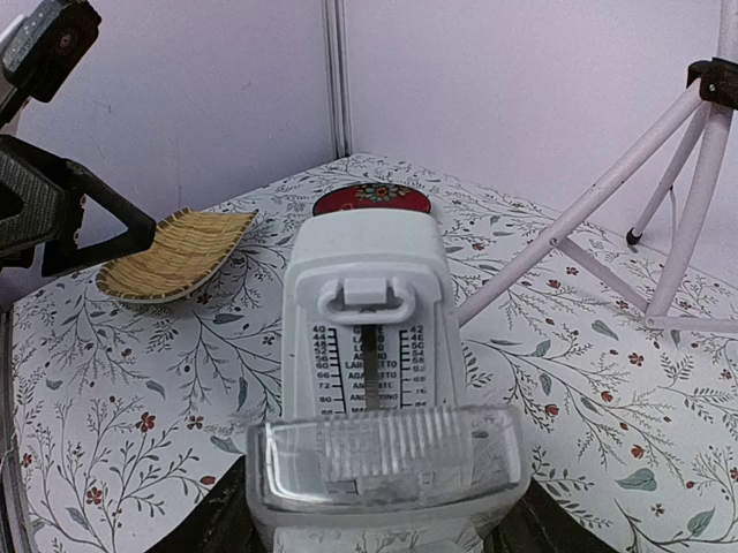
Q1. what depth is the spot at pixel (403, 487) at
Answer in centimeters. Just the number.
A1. 5.8

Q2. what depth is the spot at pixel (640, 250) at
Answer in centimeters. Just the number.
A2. 44.1

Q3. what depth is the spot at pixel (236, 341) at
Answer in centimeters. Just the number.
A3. 34.7

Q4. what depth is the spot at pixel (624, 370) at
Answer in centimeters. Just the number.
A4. 28.8

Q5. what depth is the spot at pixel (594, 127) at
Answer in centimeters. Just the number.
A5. 44.2

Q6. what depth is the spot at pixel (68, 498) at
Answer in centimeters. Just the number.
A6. 20.2

